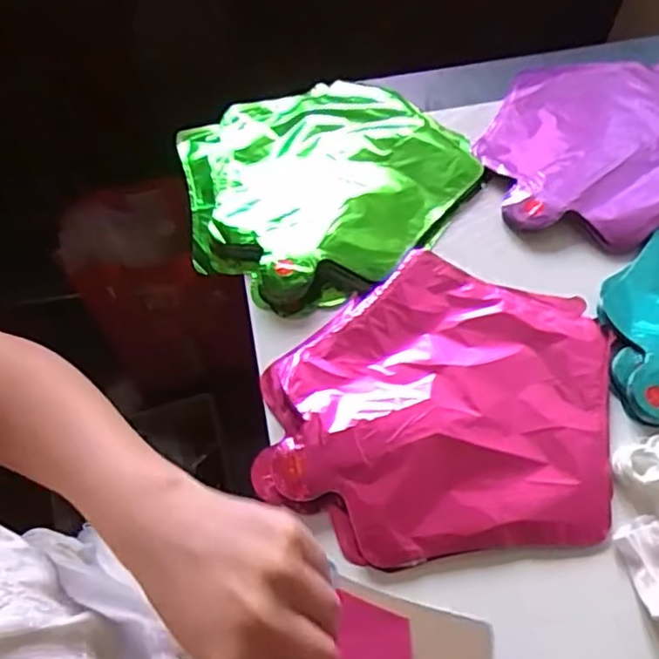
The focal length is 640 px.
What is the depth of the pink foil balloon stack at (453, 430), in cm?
45.8
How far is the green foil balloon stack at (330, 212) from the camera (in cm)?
57.0
